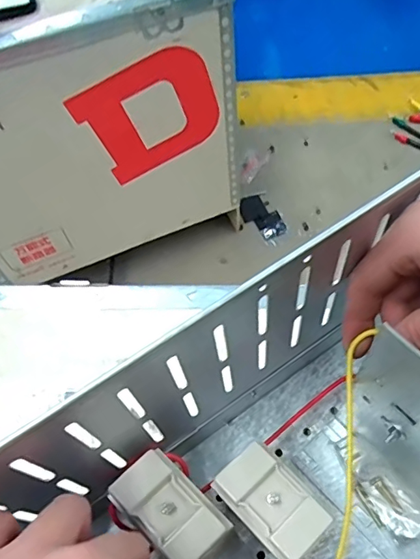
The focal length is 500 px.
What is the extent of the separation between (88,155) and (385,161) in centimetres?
63.6

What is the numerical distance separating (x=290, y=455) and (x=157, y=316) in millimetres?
154

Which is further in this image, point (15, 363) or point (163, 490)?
point (15, 363)

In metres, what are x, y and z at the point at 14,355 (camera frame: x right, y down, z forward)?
(-0.151, 0.061, 0.398)

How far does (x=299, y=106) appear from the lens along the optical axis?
1210 millimetres

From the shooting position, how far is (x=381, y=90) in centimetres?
120.4

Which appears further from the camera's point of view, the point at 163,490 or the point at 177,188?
the point at 177,188

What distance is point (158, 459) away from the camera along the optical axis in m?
0.26

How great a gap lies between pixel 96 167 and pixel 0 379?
456mm

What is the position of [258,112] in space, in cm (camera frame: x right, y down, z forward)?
(11.6, -37.3, 120.7)

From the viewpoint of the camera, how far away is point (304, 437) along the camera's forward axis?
1.095 ft

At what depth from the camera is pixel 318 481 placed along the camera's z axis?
317 mm

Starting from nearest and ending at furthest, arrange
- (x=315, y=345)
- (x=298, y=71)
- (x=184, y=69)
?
(x=315, y=345) < (x=184, y=69) < (x=298, y=71)

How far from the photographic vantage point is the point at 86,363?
0.39m

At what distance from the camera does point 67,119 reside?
696mm

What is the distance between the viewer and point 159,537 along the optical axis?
0.784 feet

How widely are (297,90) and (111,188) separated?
2.031ft

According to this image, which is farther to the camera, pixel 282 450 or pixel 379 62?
pixel 379 62

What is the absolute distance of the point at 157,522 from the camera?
0.24m

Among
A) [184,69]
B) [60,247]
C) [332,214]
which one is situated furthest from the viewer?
[332,214]

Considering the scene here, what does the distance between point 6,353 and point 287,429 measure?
22.5cm

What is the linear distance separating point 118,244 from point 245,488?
0.69 meters

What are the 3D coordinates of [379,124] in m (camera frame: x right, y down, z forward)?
(0.372, -0.333, 1.129)
